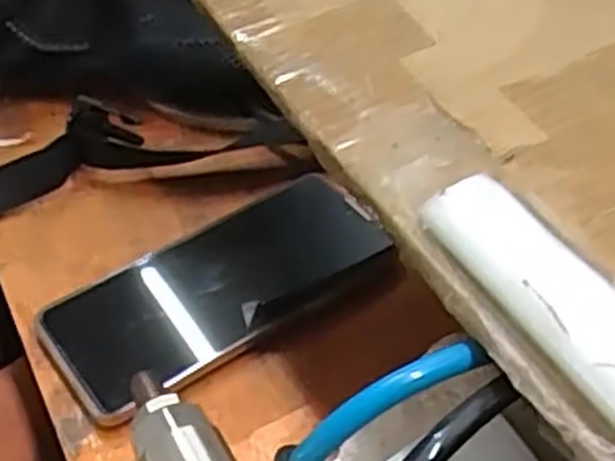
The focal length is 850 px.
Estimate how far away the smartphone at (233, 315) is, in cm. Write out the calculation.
Edge pixels: (62, 377), (360, 209)
Physical size across the line of sight ≈ 16.6 cm
Size in the image = sqrt((360 - 62)^2 + (377 - 209)^2) = 342 px
Depth = focal length * physical size / size in the image = 850 * 16.6 / 342 = 41.3 cm
